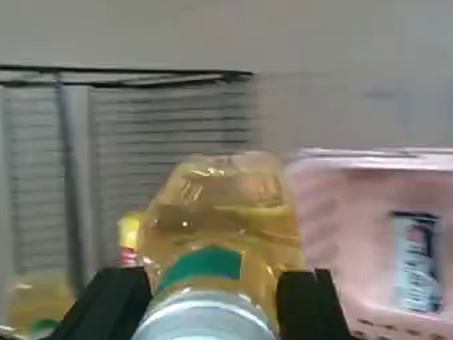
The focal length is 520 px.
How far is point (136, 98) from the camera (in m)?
0.630
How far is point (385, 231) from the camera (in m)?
0.499
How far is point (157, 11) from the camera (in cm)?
61.1
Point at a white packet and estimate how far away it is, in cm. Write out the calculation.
Location: (415, 263)
Opposite edges: (416, 213), (417, 312)
Apparent size = √((417 - 416)² + (312 - 213)²) = 99 px
Actual size ≈ 8.9 cm
Depth = focal length × actual size / apparent size = 520 × 8.9 / 99 = 46.7 cm
